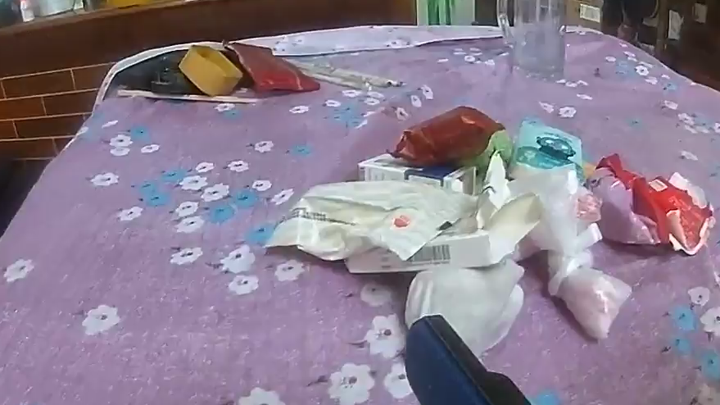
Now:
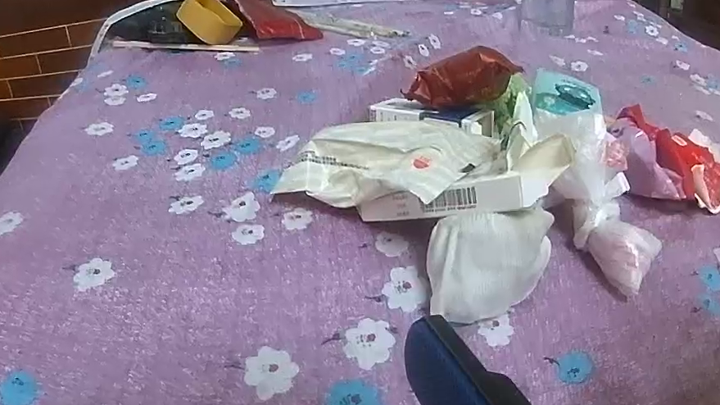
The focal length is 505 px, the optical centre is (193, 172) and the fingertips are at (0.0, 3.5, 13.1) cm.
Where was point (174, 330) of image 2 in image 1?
[173, 372]
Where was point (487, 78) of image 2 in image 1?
[468, 138]
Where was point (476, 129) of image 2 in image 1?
[456, 186]
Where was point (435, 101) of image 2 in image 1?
[419, 159]
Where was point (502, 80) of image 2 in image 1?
[483, 139]
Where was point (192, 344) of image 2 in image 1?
[190, 385]
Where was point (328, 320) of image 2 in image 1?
[314, 364]
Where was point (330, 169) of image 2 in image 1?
[320, 224]
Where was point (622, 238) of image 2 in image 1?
[592, 287]
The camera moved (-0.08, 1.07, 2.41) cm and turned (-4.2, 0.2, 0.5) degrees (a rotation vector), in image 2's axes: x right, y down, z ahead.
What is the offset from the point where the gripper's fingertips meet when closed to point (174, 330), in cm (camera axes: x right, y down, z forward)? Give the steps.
Same point in image 1: (173, 372)
Lens distortion: small
Corrected for the turn = (173, 372) rotated by (4.2, -0.2, -0.5) degrees = (173, 331)
Disparity in x = 173 - 174 = -1 px, too small to triangulate
Depth by eye ≈ 22.3 cm
Right of the camera ≈ -0.9 cm
Down from the camera ≈ 7.3 cm
Offset = (right, down, depth) - fingertips = (-0.9, 7.3, 22.3) - (0.0, 3.5, 13.1) = (-0.9, 3.8, 9.2) cm
Is that point where the fingertips would close? no
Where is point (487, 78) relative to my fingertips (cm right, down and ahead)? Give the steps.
Same point in image 1: (468, 138)
Lens distortion: too large to triangulate
Depth by eye ≈ 24.6 cm
Right of the camera ≈ 16.6 cm
Down from the camera ≈ -5.3 cm
Offset = (right, down, depth) - fingertips = (16.6, -5.3, 24.6) - (0.0, 3.5, 13.1) = (16.6, -8.8, 11.5) cm
Is that point where the fingertips would close? no
